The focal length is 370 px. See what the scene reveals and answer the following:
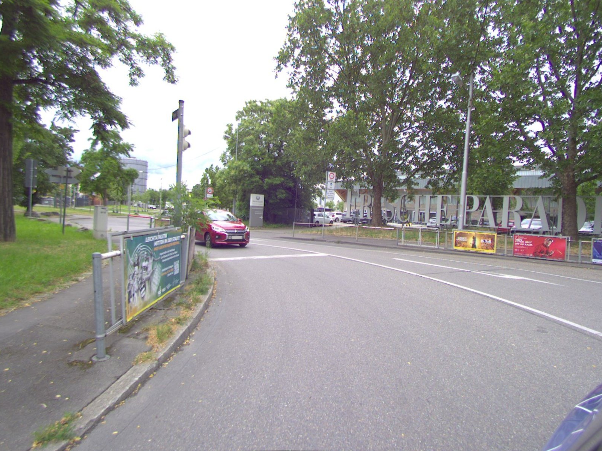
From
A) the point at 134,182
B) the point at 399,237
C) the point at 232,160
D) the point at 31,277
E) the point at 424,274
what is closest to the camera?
the point at 31,277

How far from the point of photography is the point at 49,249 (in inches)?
337

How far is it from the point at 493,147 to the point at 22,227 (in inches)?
814

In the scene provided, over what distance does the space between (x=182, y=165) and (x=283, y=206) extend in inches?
1250

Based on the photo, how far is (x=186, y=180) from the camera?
22.6ft

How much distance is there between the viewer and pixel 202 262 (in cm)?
861

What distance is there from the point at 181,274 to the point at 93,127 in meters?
7.11

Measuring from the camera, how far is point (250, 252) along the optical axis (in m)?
12.5

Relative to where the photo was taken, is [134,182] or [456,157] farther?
[134,182]

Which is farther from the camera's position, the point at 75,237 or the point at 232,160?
the point at 232,160

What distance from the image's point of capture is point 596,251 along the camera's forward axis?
14509mm

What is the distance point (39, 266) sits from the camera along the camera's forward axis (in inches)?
254

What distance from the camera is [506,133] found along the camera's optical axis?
71.1 ft

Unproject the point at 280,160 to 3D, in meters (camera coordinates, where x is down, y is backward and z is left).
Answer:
(-6.15, -36.58, 2.01)

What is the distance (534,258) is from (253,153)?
2532 centimetres

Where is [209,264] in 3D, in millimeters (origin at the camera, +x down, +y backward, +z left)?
(896, -8827, 2193)

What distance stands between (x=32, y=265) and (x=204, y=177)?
4287 cm

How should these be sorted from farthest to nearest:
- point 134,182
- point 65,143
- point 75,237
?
1. point 134,182
2. point 65,143
3. point 75,237

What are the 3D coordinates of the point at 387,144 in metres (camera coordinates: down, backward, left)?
(-5.41, -25.95, -5.94)

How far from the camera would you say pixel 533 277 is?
928 centimetres

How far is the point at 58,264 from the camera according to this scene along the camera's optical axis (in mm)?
6706

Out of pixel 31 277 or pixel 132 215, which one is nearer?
pixel 31 277

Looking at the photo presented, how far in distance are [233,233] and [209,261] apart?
3880mm
